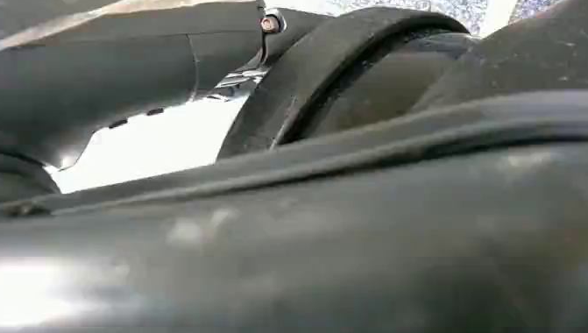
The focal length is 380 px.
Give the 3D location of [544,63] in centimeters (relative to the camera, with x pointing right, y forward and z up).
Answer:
(3.6, 5.2, 1.5)

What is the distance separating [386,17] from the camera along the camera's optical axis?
0.265ft

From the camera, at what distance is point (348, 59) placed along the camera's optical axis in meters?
0.073

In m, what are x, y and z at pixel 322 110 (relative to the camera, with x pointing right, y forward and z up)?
(0.005, 0.073, 0.011)

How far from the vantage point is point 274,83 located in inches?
3.11

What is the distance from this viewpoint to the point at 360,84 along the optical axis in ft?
0.242

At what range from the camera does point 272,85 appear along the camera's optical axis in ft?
0.259

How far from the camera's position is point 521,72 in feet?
0.171

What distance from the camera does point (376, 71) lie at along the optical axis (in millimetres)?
74

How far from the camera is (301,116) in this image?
71 mm

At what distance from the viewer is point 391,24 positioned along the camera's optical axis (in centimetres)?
7.8
